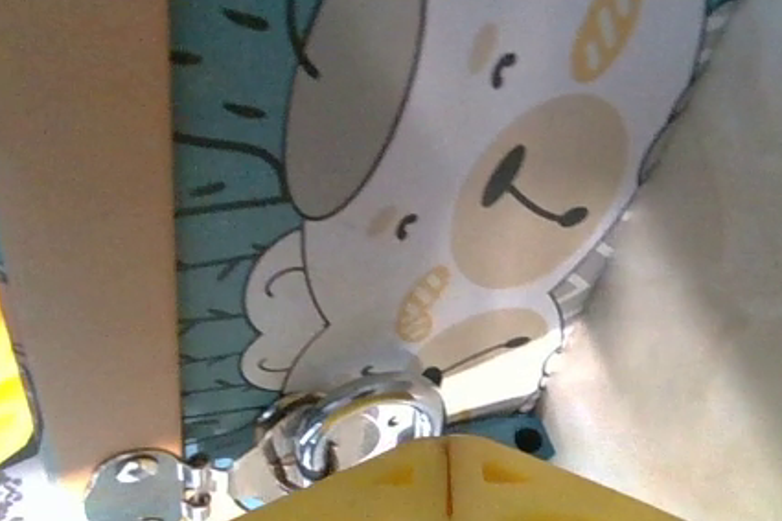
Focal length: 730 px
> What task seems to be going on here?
Reaching for or handling shiny metal rings
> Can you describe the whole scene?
A yellow gripper is at the bottom of the view, next to some shiny silver metal rings and a rounded metal piece. Behind them is a teal surface printed with cartoon bears, turned on its side. A plain tan strip runs down the left, and a pale surface fills the right.
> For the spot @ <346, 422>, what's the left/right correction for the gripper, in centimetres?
1.3 cm to the left, more or less.
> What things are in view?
There are yellow gripper fingers, shiny metal rings with a rounded metal piece, a cartoon bear print, a tan strip, a pale surface and a bright yellow item at the left edge.
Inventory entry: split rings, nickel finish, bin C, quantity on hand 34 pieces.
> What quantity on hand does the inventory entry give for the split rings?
34 pieces
